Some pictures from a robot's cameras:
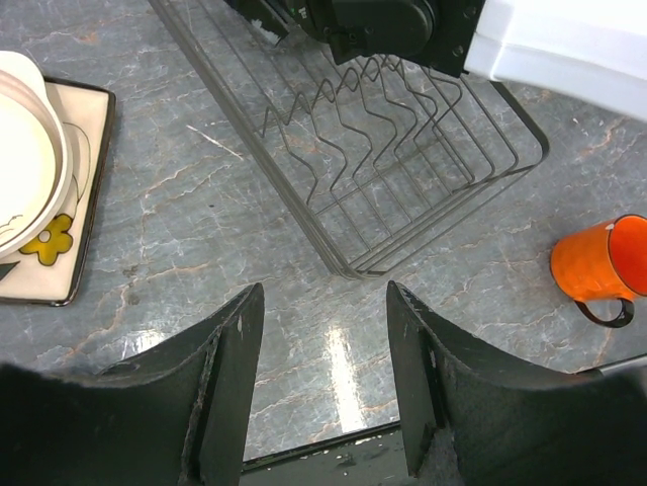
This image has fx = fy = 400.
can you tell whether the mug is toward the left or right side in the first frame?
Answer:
Right
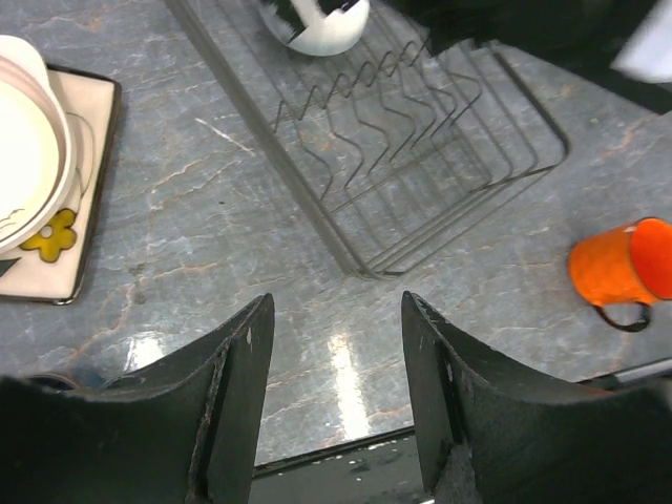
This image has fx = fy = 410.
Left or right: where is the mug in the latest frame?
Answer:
Right
